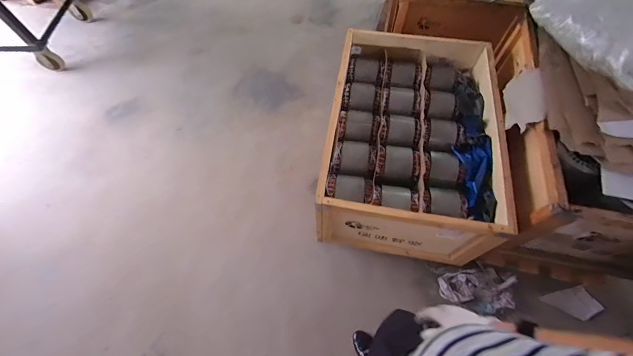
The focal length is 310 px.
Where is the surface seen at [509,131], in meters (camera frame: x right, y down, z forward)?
(0.735, -0.178, 1.161)

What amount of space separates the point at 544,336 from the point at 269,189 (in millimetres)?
1520

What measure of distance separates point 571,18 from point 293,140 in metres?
1.34

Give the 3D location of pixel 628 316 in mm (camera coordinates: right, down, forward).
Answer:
(1388, 617, 1355)

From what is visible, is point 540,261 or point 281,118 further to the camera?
point 281,118

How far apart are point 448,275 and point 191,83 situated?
1.92 meters

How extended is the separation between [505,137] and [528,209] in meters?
0.28

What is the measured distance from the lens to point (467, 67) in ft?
4.93

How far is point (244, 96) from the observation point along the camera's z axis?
2036 millimetres

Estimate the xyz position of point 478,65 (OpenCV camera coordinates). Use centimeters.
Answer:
(77.7, -53.9, 145.9)

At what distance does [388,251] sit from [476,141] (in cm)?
59.4

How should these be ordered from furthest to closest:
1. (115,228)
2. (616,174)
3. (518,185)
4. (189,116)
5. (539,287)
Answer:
(189,116)
(115,228)
(539,287)
(518,185)
(616,174)

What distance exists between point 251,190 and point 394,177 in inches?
37.83

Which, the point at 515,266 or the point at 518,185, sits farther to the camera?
the point at 515,266

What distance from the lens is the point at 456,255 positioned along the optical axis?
1282 mm

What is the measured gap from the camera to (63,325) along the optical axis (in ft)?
5.02

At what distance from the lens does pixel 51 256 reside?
171.2 centimetres

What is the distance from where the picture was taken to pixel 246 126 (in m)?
2.00

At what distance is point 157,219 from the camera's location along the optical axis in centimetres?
182.3

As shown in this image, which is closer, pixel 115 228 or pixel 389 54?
pixel 389 54

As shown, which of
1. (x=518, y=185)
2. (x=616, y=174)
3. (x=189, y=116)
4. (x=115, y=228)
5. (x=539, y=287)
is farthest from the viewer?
(x=189, y=116)

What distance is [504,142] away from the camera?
1157mm

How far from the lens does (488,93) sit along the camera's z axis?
1.33 metres
